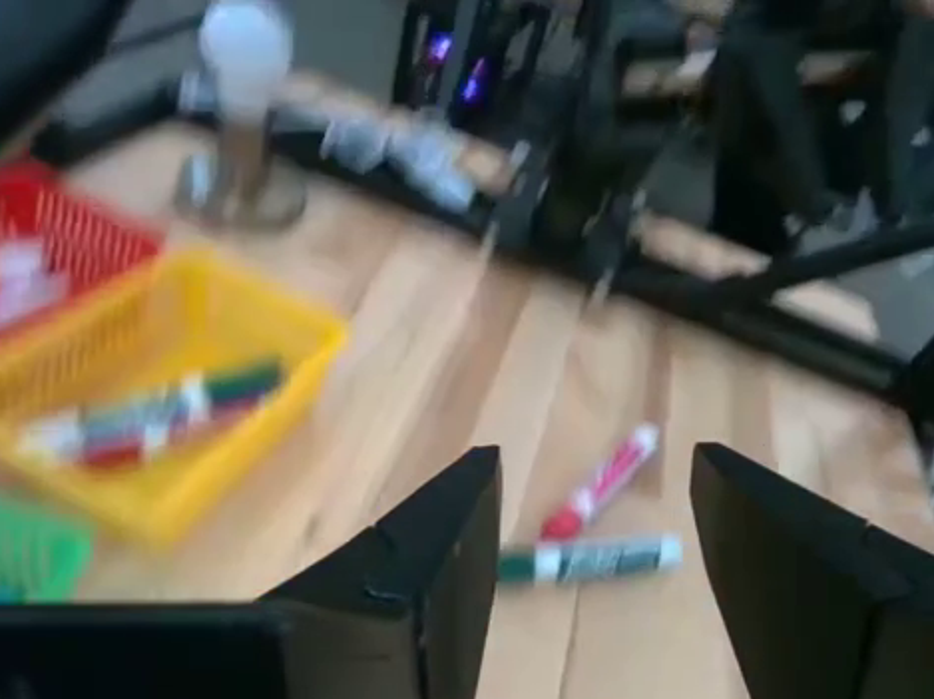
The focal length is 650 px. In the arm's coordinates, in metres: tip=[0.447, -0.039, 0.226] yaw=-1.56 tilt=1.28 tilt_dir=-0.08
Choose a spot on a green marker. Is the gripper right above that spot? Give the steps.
Green marker: pixel (582, 560)
Going straight down, the gripper lands: below the image
Gap right in the image ~ 0.069 m
Gap up in the image ~ 0.140 m
Image right, in the arm's axes = (cos(yaw), sin(yaw)) = (cos(-1.56), sin(-1.56)) = (0.011, -1.000)
Image up, in the arm's axes = (-sin(yaw), cos(yaw)) = (1.000, 0.011)
Move = gap right * image right + gap up * image up = 0.069 * (0.011, -1.000) + 0.140 * (1.000, 0.011) = (0.141, -0.067) m
Target = tip + move = (0.447, -0.039) + (0.141, -0.067) = (0.588, -0.106) m
Distance to move = sqrt(0.141**2 + (-0.067)**2) = 0.156 m
Lined up (within 0.02 m)? 0.156 >= 0.02, so no
